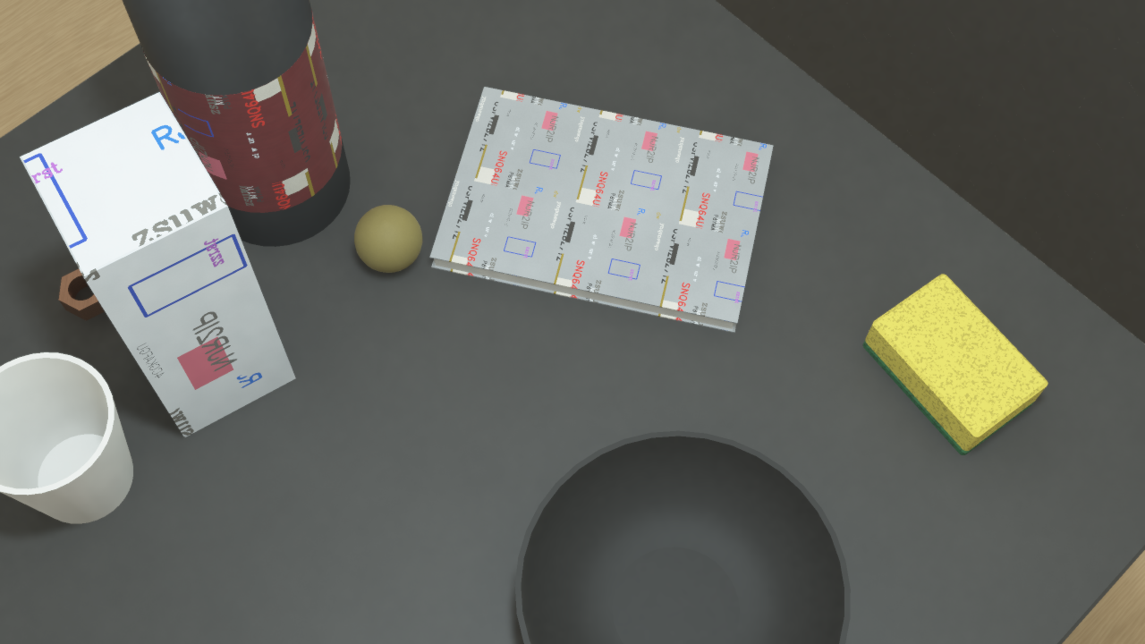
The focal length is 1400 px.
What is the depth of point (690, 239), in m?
0.835
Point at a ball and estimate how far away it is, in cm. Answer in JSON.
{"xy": [388, 239], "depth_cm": 80.5}
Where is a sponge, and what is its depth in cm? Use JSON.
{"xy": [954, 364], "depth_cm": 78.2}
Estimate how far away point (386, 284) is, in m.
0.833
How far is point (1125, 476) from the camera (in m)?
0.788
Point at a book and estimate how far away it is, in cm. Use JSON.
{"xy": [605, 208], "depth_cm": 84.4}
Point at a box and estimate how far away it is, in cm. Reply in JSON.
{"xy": [163, 260], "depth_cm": 63.9}
